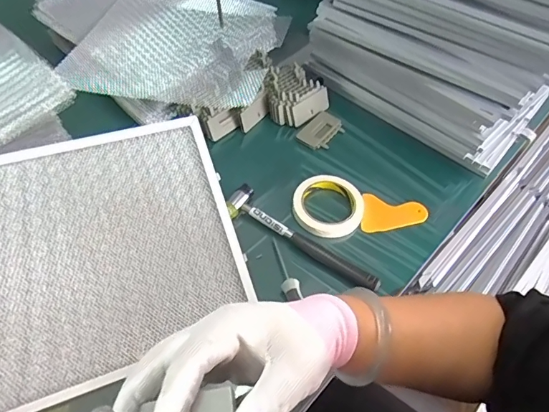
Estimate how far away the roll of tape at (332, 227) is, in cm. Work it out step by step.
Edge pixels: (292, 206), (364, 206)
Physical span ≈ 10.8 cm
Apparent span = 364 − 292 = 72 px
Focal length ≈ 430 px
Depth = focal length × physical span ÷ apparent span = 430 × 10.8 ÷ 72 = 64.5 cm
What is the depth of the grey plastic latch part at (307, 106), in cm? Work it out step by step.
Edge pixels: (292, 117), (328, 95)
Physical span ≈ 7.4 cm
Apparent span = √((328 − 292)² + (117 − 95)²) = 42 px
Depth = focal length × physical span ÷ apparent span = 430 × 7.4 ÷ 42 = 75.8 cm
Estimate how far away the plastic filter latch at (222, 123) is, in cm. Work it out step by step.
Edge pixels: (206, 131), (238, 119)
Physical span ≈ 5.8 cm
Apparent span = √((238 − 206)² + (131 − 119)²) = 34 px
Depth = focal length × physical span ÷ apparent span = 430 × 5.8 ÷ 34 = 73.4 cm
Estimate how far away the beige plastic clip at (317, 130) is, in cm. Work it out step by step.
Edge pixels: (306, 145), (335, 117)
Physical span ≈ 7.0 cm
Apparent span = √((335 − 306)² + (145 − 117)²) = 40 px
Depth = focal length × physical span ÷ apparent span = 430 × 7.0 ÷ 40 = 75.2 cm
